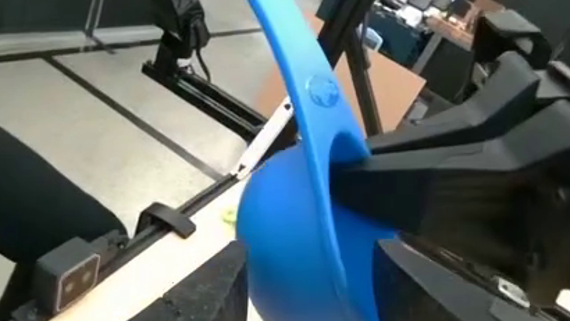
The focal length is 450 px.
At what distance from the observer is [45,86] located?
2.040 metres

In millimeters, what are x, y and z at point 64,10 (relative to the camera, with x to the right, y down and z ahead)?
(-1207, -820, 2426)

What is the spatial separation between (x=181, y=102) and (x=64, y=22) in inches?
31.08

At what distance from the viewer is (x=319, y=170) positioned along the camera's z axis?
0.358ft

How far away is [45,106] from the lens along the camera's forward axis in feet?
6.264

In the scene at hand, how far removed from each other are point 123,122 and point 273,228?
210.9 centimetres

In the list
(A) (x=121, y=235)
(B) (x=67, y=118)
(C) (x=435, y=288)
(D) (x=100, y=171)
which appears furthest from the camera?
(B) (x=67, y=118)

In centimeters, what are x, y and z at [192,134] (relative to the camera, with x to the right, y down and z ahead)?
(-47.0, -13.2, 226.3)

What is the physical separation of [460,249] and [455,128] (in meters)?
0.041

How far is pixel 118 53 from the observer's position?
2.681 m

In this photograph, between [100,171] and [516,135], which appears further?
[100,171]

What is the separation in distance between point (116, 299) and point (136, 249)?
0.223 feet

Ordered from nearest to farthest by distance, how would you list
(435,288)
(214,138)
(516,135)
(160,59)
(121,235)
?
(435,288), (516,135), (121,235), (160,59), (214,138)

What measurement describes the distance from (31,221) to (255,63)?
287.8 centimetres

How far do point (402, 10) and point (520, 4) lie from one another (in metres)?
2.064

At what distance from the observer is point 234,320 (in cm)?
8.2

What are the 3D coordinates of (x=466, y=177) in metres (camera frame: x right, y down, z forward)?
(0.054, 0.005, 0.136)

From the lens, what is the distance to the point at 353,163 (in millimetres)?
147

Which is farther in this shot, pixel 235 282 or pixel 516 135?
pixel 516 135

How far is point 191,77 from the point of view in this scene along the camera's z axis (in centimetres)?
80.3

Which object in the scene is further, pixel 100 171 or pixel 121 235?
pixel 100 171

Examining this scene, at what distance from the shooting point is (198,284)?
0.255ft

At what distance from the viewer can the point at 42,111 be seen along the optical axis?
6.155 ft
